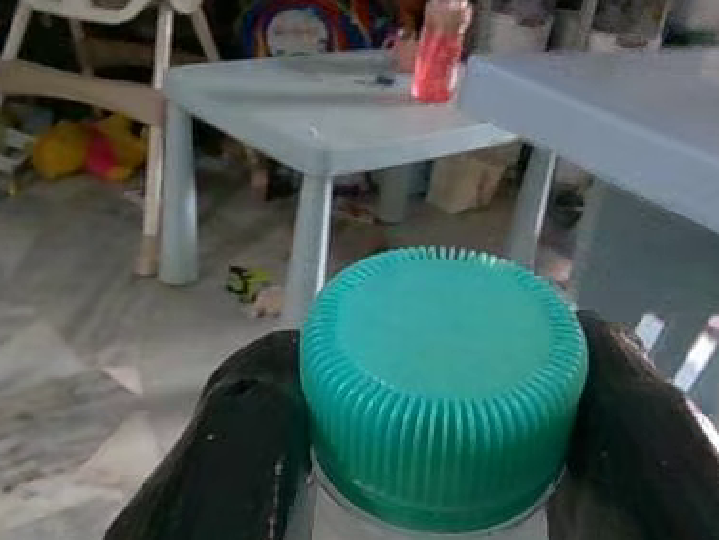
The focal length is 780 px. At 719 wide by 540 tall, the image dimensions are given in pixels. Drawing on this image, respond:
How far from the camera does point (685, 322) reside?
0.909 meters

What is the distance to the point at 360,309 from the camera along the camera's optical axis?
8.7 centimetres

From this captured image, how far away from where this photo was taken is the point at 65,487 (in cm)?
115.7

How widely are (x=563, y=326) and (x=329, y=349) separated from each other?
0.084 feet

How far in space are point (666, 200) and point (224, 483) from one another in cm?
49.6

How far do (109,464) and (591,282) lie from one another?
79.3 centimetres

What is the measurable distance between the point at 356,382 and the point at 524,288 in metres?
0.027

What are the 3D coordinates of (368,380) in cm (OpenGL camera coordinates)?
(0.1, -1.1, -7.6)

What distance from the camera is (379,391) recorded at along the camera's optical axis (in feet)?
0.245

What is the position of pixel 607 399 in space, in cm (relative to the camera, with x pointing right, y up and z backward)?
(2.5, -1.3, -7.7)

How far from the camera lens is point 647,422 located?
0.072m

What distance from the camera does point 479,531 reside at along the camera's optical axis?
0.255ft

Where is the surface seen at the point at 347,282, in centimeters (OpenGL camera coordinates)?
(-0.1, -0.2, -9.2)

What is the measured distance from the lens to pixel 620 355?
0.274 ft

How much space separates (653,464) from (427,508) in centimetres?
2.2

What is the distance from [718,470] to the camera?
0.066 meters

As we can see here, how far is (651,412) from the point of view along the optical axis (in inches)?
2.87
